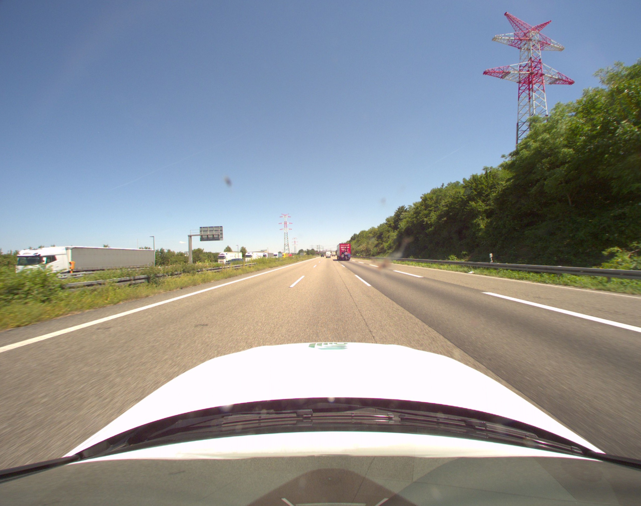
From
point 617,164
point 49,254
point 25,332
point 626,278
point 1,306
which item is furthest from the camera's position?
point 49,254

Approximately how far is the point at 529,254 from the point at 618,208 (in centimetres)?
488

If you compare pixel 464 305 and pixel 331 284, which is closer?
pixel 464 305

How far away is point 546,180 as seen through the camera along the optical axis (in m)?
15.9

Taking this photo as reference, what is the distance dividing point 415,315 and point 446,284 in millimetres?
6501

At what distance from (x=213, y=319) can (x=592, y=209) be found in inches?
873

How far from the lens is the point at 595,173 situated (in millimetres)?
13735

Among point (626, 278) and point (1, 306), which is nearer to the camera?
point (1, 306)

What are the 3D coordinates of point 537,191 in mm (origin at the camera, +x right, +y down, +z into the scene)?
(15476, -4291, 17438)

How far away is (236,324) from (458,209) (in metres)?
27.6

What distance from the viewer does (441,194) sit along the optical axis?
36763 mm

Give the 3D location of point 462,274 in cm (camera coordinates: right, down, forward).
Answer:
(892, 147, 1558)

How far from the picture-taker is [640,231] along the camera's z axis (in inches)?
454

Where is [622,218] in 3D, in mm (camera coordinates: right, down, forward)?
(16205, -1798, 13051)

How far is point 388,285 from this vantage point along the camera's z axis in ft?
36.6

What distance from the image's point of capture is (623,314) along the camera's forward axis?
5.48m

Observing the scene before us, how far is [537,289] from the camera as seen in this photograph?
9202mm

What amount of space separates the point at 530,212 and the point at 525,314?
21010mm

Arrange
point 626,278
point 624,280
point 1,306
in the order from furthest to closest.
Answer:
point 624,280 → point 626,278 → point 1,306

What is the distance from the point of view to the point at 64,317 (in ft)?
20.6

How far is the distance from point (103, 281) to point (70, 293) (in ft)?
5.61

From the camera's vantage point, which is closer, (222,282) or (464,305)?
(464,305)

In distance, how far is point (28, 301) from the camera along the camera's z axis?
20.4ft
